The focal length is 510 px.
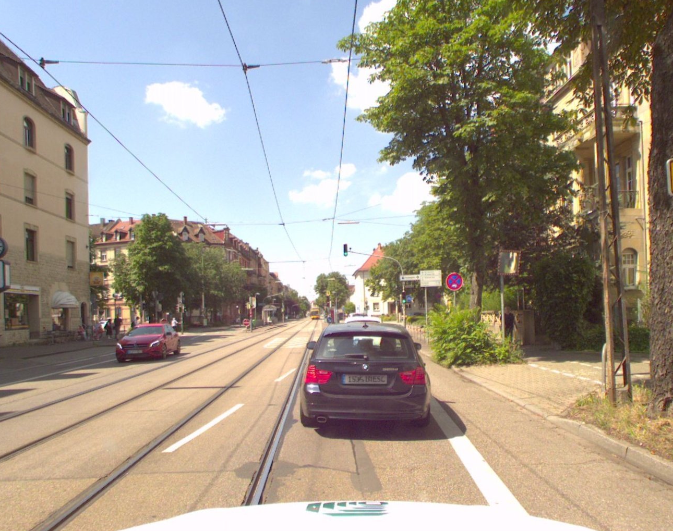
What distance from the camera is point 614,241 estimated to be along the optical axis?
288 inches

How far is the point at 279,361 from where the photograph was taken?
54.7 feet

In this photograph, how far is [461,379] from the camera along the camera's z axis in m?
12.3

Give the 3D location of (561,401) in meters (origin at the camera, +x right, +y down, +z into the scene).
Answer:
(3.85, 2.30, 8.43)

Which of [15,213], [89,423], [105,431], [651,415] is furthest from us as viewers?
[15,213]

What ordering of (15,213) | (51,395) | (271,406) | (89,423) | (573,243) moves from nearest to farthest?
(89,423) < (271,406) < (51,395) < (573,243) < (15,213)

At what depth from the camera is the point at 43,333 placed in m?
32.1

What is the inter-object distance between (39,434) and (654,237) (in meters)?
8.40

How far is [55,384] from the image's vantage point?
1261 cm

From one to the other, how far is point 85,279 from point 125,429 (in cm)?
3568

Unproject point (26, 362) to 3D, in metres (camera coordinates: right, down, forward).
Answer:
(-13.06, 4.09, 21.20)

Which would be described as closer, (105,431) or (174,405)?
(105,431)

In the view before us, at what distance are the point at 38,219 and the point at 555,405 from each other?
33.8m

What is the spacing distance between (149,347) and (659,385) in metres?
17.5

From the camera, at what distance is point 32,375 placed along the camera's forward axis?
51.7 ft

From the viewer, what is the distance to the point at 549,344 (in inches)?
782

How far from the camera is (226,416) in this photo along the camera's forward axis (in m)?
7.38

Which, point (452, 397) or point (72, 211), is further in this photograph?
point (72, 211)

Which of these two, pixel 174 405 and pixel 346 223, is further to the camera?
pixel 346 223

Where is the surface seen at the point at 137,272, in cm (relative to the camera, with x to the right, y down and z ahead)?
(-2161, 96, 5554)

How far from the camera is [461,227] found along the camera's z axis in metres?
15.3

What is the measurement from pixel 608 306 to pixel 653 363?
1202 millimetres

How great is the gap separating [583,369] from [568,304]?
16.3ft
